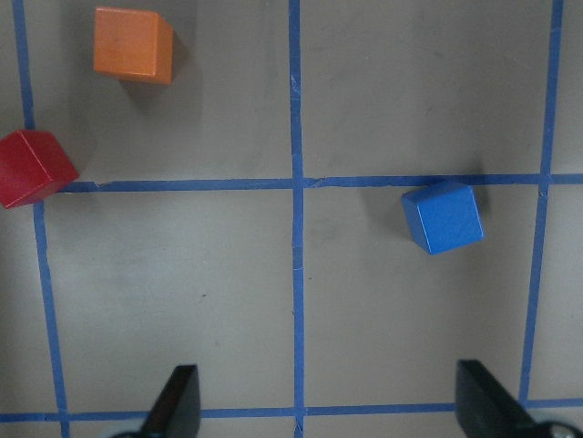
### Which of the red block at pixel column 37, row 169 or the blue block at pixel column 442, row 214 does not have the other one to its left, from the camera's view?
The red block.

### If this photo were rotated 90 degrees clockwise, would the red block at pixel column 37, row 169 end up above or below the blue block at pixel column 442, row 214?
Above.

